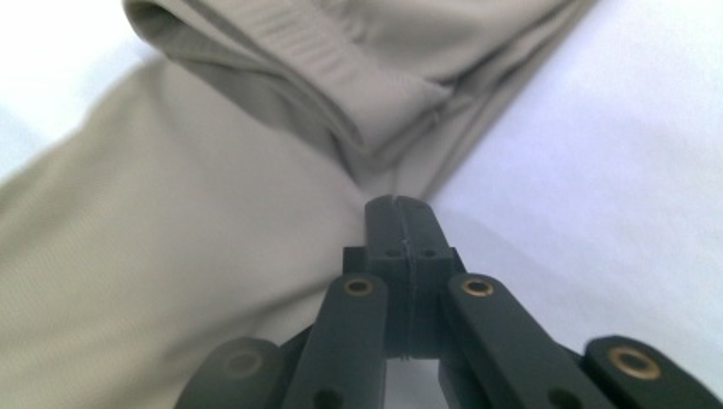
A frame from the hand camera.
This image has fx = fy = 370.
how far is it the spot at pixel 536,200 to the trousers at 171,282 The actual distance between the spot at pixel 536,200 and the trousers at 171,282 is close to 11.3 cm.
What depth does the camera see the spot at pixel 505,38 at? The camera is separated from the spot at pixel 505,38 by 13.0 cm.
Calculate the distance from the spot at pixel 490,288 to the spot at pixel 456,280. The distance separating the spot at pixel 490,288 and the spot at pixel 456,280 is roughly 0.6 cm.
How far is the trousers at 171,282 from me, looking through this camera? From where the picture was taken, the trousers at 171,282 is about 10.2 cm away.
Where along the depth axis is the spot at pixel 258,249, counting from the camera? The spot at pixel 258,249 appears at a camera distance of 10.5 cm.
How far away from the viewer does the spot at pixel 456,280 sit? The range from the camera to the spot at pixel 456,280 is 7.2 cm.
Which one is farther, camera-wise: the spot at pixel 490,288 or the spot at pixel 536,200? Between the spot at pixel 490,288 and the spot at pixel 536,200, the more distant from the lens is the spot at pixel 536,200.
How far from the camera would you say the spot at pixel 556,292 is? The depth of the spot at pixel 556,292 is 10.7 cm.
